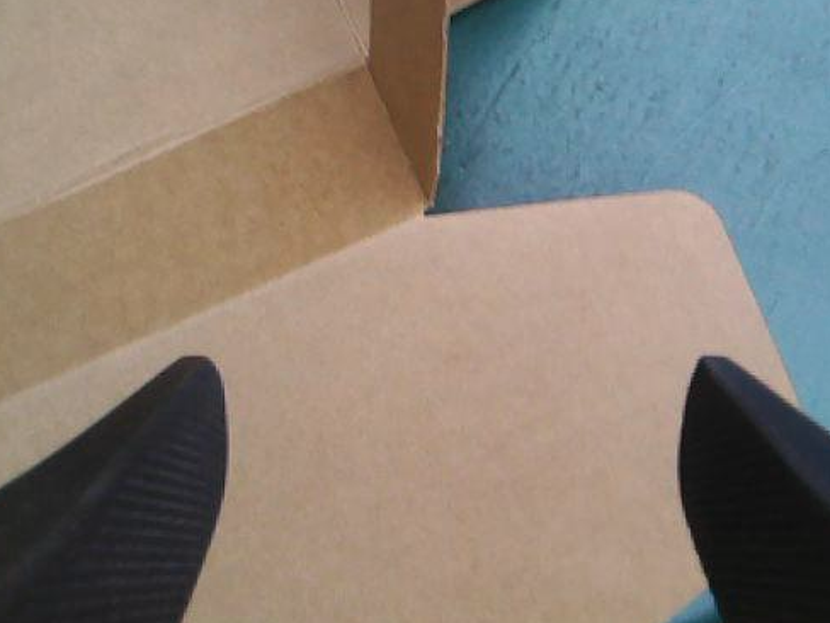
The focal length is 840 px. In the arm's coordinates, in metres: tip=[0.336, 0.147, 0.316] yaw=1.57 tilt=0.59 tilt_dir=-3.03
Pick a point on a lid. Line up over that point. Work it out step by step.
Lid: at (460, 337)
Where the gripper would land: (478, 398)
Error right in the picture: about -0.008 m
Error up in the picture: about 0.025 m
Picture right, in the arm's axes = (cos(yaw), sin(yaw)) = (cos(1.57), sin(1.57)) = (0.001, 1.000)
Picture up, in the arm's axes = (-sin(yaw), cos(yaw)) = (-1.000, 0.001)
Move = error right * picture right + error up * picture up = -0.008 * (0.001, 1.000) + 0.025 * (-1.000, 0.001) = (-0.025, -0.008) m
Target = tip + move = (0.336, 0.147) + (-0.025, -0.008) = (0.311, 0.139) m
Distance to move = sqrt((-0.025)^2 + (-0.008)^2) = 0.026 m
Lined up before the move (within 0.02 m)? 0.026 >= 0.02, so no
